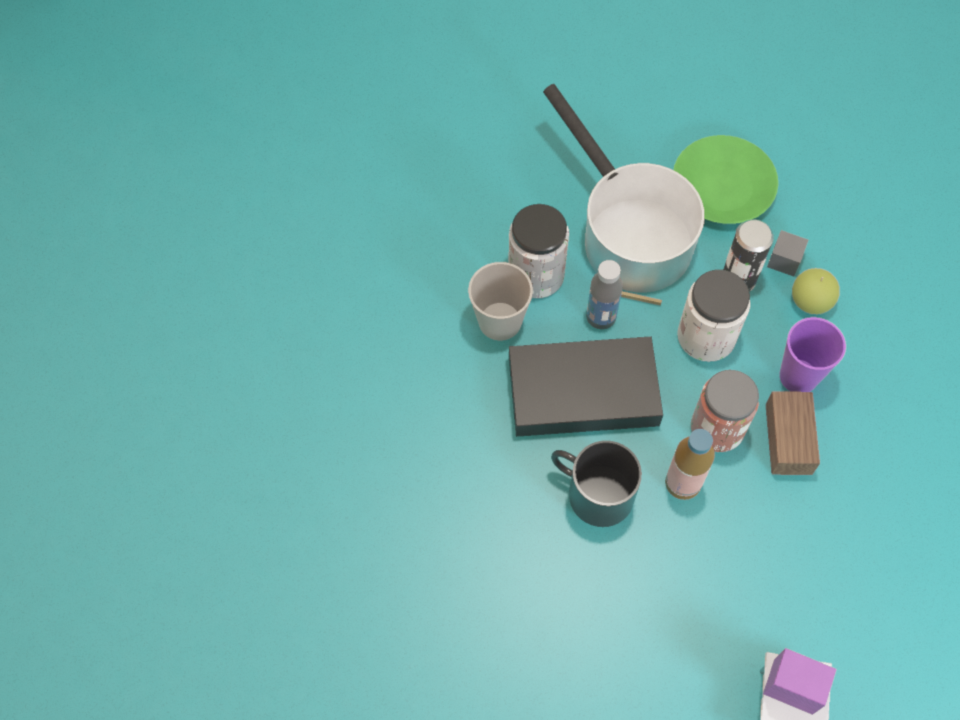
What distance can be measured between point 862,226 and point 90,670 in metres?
1.292

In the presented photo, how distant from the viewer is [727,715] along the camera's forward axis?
158.9 centimetres

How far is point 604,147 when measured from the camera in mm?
1966

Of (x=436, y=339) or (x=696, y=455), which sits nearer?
(x=696, y=455)

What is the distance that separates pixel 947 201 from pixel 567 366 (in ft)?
2.212

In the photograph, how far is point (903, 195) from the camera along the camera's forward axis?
192.2 cm

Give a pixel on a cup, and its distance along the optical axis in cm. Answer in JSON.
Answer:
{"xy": [500, 299], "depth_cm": 183.6}

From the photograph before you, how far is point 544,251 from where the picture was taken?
1.727 m

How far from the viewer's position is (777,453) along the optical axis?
1.692 meters

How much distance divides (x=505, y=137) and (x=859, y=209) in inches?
22.25

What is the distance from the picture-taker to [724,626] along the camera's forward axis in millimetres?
1638

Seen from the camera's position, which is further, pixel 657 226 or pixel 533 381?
pixel 657 226

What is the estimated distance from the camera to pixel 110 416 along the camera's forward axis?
1.775 meters

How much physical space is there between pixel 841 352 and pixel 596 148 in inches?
18.45

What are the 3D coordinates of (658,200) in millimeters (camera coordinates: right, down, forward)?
(276, -247, 1907)

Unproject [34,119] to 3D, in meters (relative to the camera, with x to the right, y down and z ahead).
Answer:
(-0.723, -0.390, 1.999)

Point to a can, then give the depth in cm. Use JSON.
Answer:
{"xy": [749, 251], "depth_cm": 173.5}

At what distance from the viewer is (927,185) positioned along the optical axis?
1.930 m

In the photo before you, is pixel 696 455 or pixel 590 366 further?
pixel 590 366
